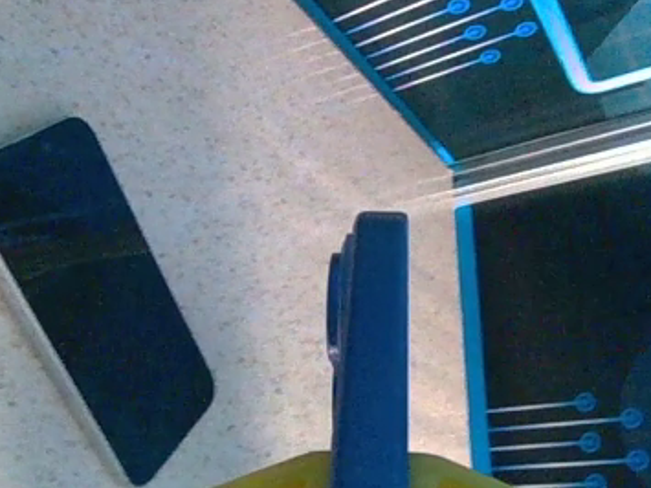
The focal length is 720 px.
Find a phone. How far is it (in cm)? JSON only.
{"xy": [55, 224], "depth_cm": 27.6}
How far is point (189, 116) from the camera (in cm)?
38.2
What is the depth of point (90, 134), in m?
0.300
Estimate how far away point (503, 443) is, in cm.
70.1
